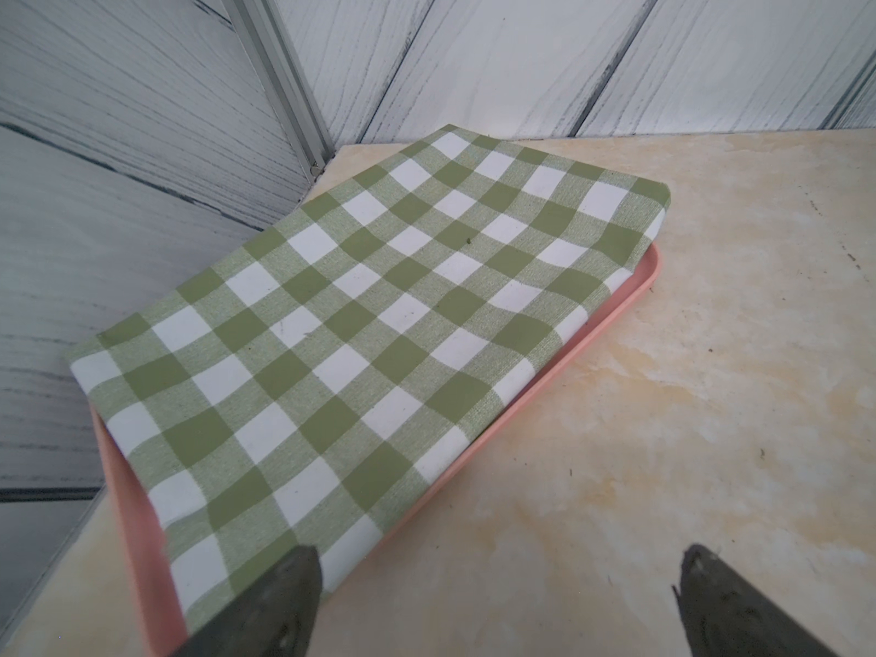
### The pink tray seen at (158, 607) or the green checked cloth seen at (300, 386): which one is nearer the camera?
The pink tray

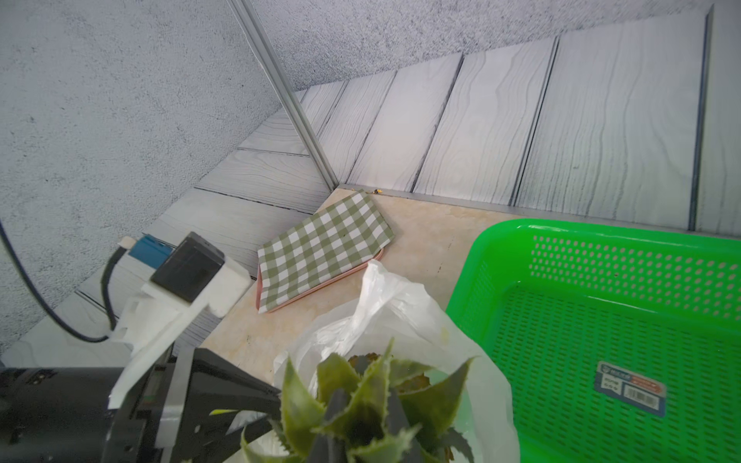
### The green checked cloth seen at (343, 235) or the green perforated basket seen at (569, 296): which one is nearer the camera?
The green perforated basket

